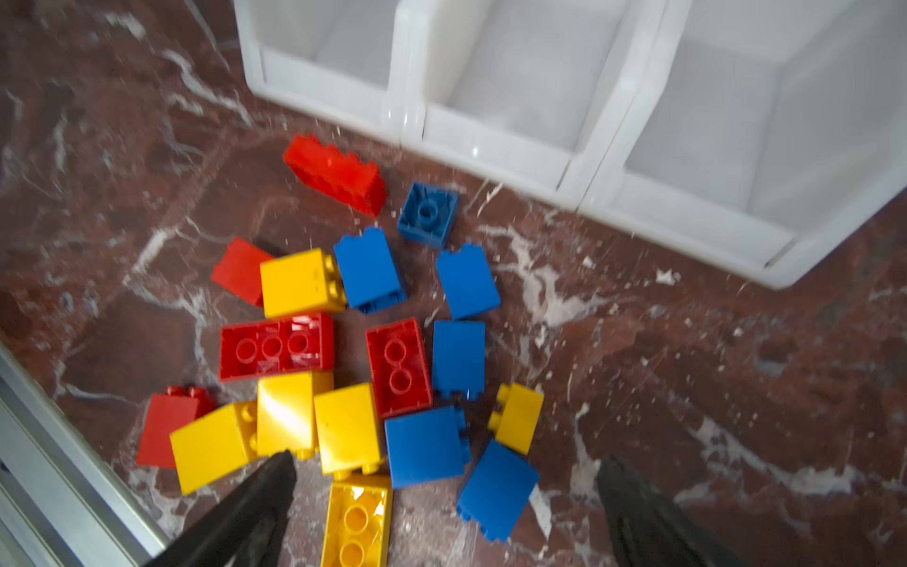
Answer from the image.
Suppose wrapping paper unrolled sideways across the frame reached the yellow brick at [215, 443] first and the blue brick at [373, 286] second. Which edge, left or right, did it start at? Left.
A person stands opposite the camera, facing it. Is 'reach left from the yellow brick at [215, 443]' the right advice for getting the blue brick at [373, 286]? Yes.
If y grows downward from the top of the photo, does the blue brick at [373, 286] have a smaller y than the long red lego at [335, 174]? No.
